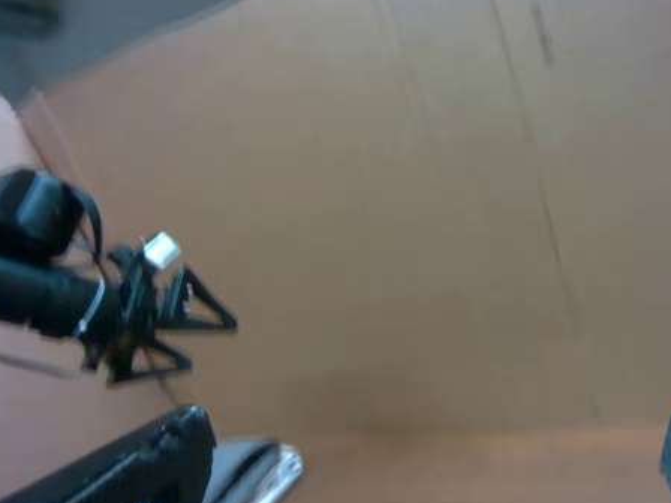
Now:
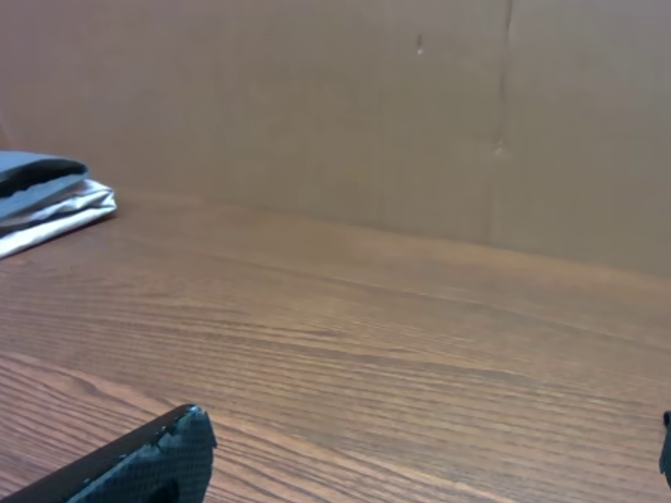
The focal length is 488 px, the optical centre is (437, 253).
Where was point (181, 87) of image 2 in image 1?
[329, 359]
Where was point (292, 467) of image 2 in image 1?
out of view
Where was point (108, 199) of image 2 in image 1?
[297, 464]
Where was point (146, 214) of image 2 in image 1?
[324, 466]
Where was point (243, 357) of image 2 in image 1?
out of view
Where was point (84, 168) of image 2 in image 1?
[278, 444]
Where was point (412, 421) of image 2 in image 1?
out of view
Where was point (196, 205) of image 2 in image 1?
[357, 445]
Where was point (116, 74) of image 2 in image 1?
[280, 360]
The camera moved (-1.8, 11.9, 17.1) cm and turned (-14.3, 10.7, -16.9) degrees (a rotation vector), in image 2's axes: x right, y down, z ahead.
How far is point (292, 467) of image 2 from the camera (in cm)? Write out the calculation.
Same point in image 1: out of view, so can't triangulate
Estimated depth: about 31.0 cm
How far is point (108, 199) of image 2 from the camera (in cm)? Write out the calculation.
Same point in image 1: (297, 464)
Lens distortion: small
Corrected for the turn = (297, 464) rotated by (14.3, -10.7, 16.9) degrees = (165, 281)
Shift in y = 281 - 199 = 82 px
Pixels from centre = 281 - 253 = 28 px
Depth = (focal length * move down - pixels from centre * move ahead) / shift = (488 * 11.9 - 28 * 17.1) / 82 = (5807.2 - 478.8) / 82 = 5328.4 / 82 = 65.0 cm
